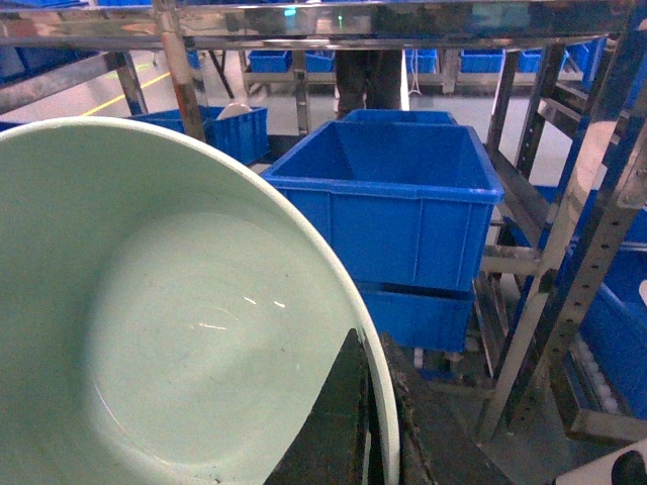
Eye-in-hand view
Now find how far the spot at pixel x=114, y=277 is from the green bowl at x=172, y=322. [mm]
That's roughly 22mm.
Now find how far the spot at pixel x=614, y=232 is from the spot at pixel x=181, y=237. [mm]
That's roughly 813mm.
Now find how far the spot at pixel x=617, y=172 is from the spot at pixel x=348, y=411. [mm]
That's roughly 765mm.
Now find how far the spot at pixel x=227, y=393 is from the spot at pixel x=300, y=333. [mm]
That's roughly 31mm.
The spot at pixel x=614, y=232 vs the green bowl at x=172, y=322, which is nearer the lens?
That's the green bowl at x=172, y=322.
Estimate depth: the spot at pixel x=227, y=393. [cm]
Roughly 11.9cm from the viewpoint.
